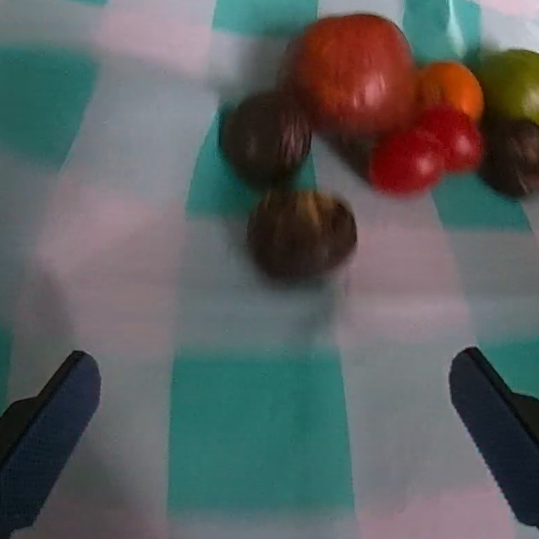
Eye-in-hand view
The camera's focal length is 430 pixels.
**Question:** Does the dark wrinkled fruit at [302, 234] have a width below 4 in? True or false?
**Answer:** true

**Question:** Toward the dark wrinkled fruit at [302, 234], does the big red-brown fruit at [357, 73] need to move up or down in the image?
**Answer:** down

